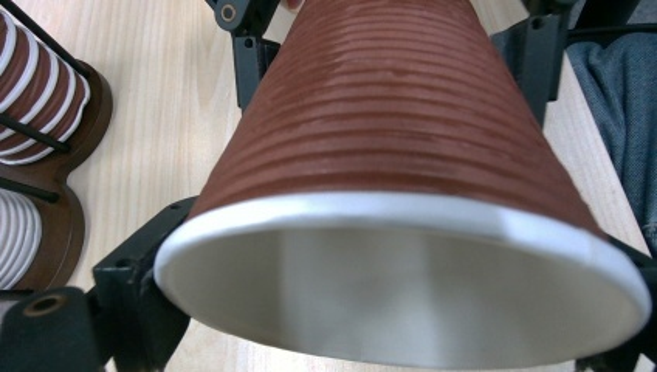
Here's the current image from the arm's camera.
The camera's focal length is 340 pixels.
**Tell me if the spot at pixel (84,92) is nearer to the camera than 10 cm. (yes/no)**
no

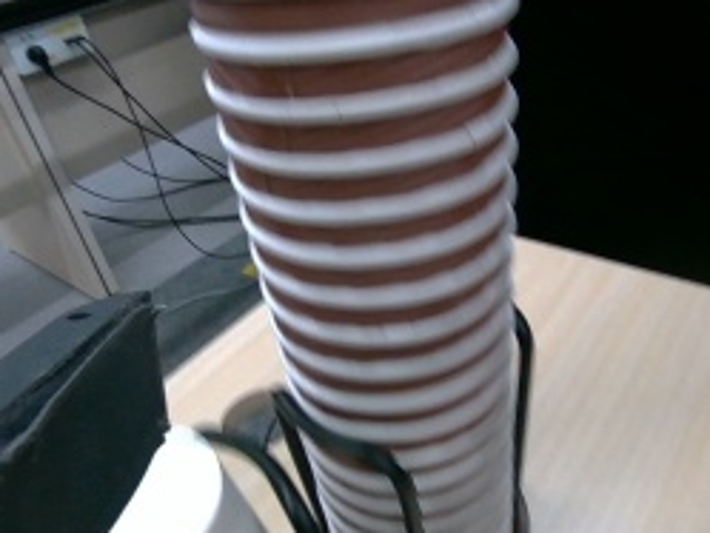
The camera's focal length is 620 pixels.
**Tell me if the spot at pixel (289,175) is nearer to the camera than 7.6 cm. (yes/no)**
no

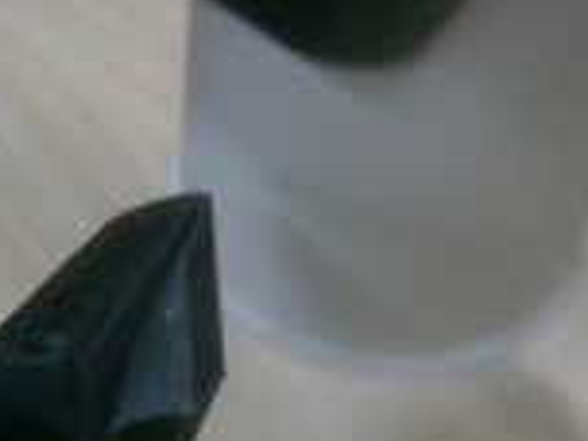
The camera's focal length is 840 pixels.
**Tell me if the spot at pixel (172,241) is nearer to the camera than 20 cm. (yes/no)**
yes

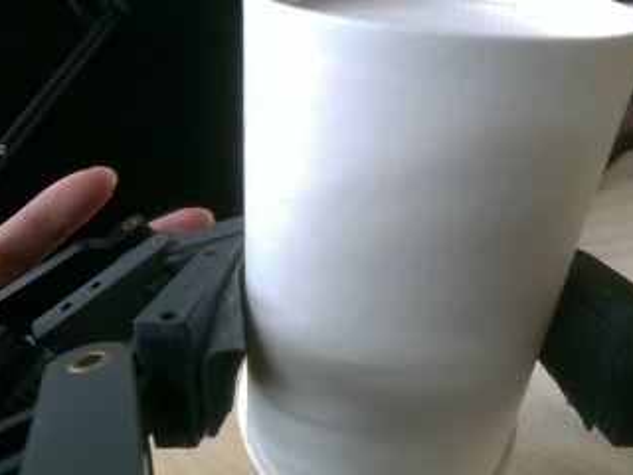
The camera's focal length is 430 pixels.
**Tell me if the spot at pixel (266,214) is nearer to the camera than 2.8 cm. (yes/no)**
no

